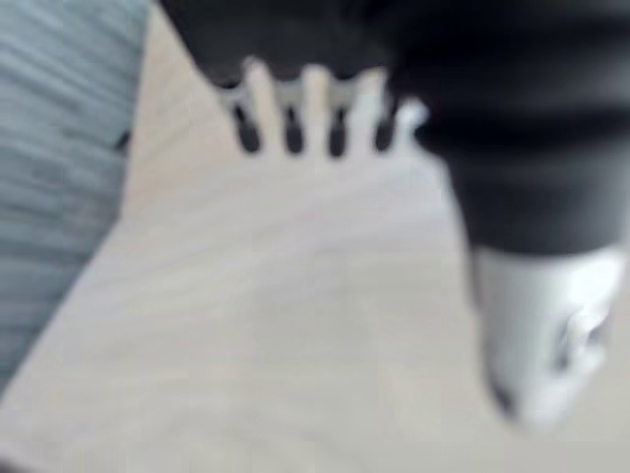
Ranking point (505, 358) and point (424, 135) by depth, the farther comes out as point (505, 358).
The distance between the camera and point (588, 160) comes out to 50 millimetres.
In this photo, of point (533, 176) and point (217, 25), the more distant one is point (217, 25).
Point (574, 273) is at a depth of 64 millimetres.
